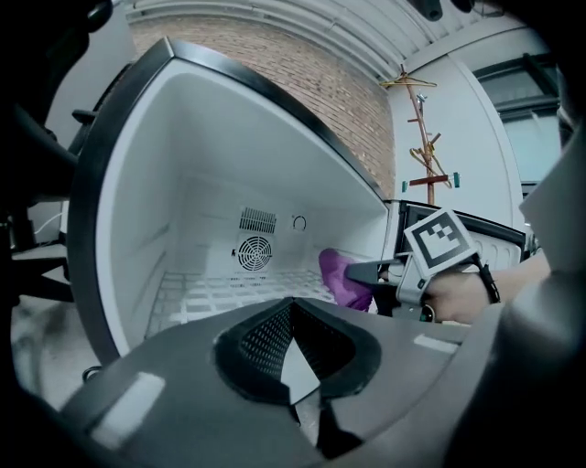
What's the camera depth reading for pixel (x=291, y=156)?
Answer: About 140mm
Answer this for the image: pixel (x=366, y=227) closer to the camera than pixel (x=316, y=240)?
Answer: Yes
is pixel (x=196, y=252) more distant from the lens than pixel (x=409, y=156)
Answer: No
What's the depth to pixel (x=379, y=127)?
Answer: About 1081mm
What's the z-distance of pixel (x=319, y=154) from the camera?
Answer: About 125mm
So how far is pixel (x=291, y=156) from pixel (x=379, y=127)?
Answer: About 1640mm
